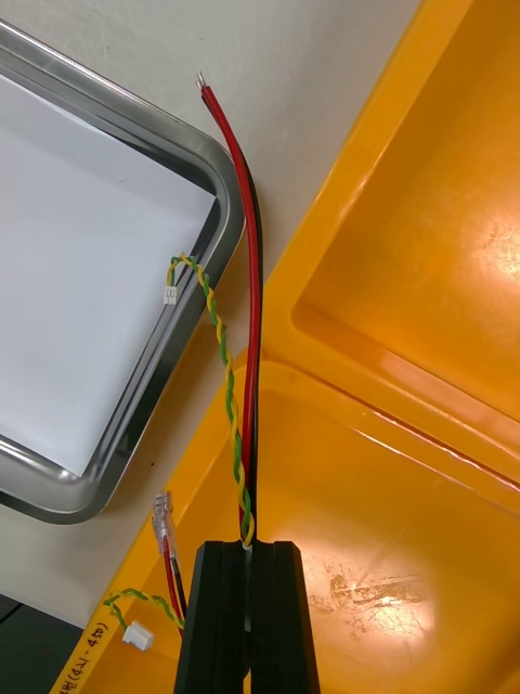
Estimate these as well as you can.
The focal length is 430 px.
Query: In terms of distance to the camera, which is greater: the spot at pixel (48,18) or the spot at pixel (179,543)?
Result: spot at pixel (179,543)
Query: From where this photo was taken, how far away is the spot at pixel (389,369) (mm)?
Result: 226
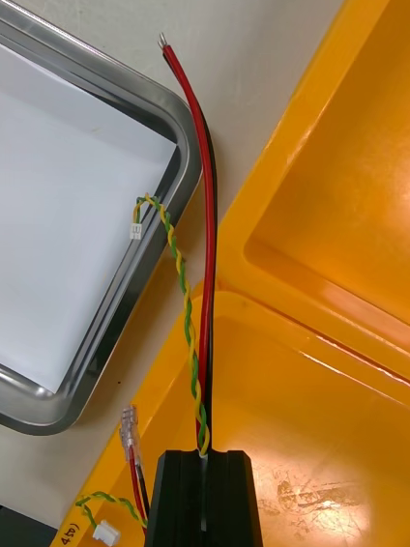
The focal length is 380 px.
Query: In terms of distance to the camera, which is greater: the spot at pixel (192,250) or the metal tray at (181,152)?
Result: spot at pixel (192,250)
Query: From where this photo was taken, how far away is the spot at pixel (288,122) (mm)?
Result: 178
